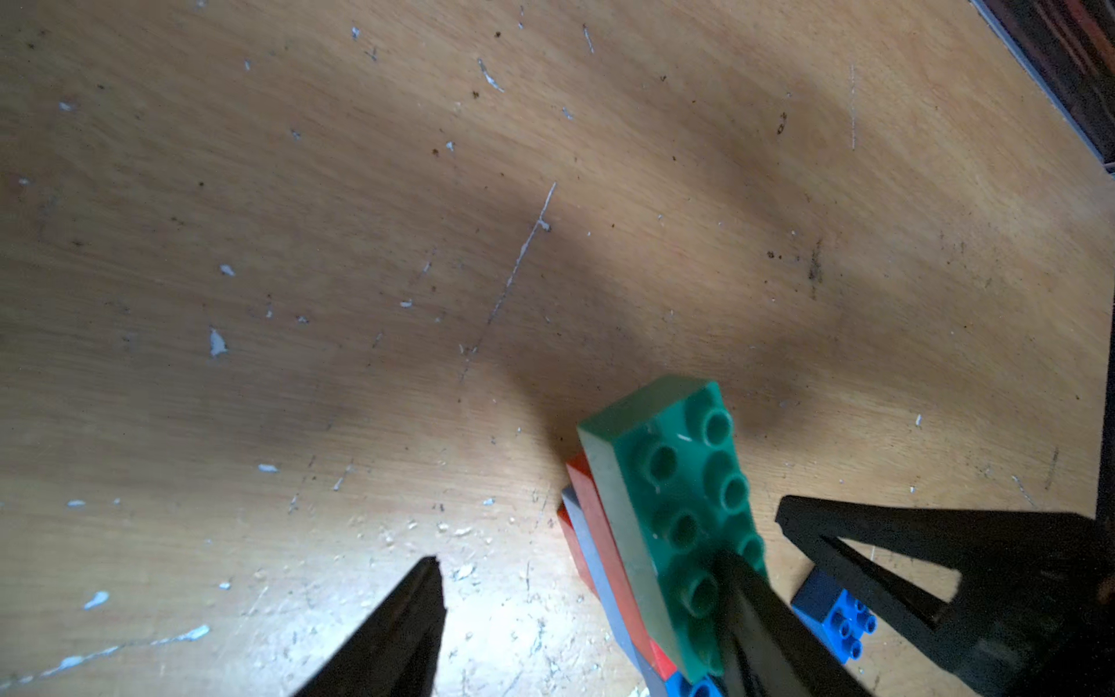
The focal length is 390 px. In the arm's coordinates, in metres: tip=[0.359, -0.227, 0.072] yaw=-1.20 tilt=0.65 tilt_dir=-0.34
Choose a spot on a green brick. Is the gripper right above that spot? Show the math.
Green brick: at (671, 482)
Where the gripper would land: (498, 493)
Error right in the image: about 0.016 m
Error up in the image: about 0.024 m
Image right, in the arm's axes = (cos(yaw), sin(yaw)) = (cos(-1.20), sin(-1.20)) = (0.362, -0.932)
Image up, in the arm's axes = (-sin(yaw), cos(yaw)) = (0.932, 0.362)
Move = error right * image right + error up * image up = 0.016 * (0.362, -0.932) + 0.024 * (0.932, 0.362) = (0.028, -0.006) m
New position = tip + move = (0.359, -0.227) + (0.028, -0.006) = (0.387, -0.233) m
Distance to move = sqrt(0.028^2 + (-0.006)^2) = 0.029 m
Lined up (within 0.02 m)? 0.029 >= 0.02, so no
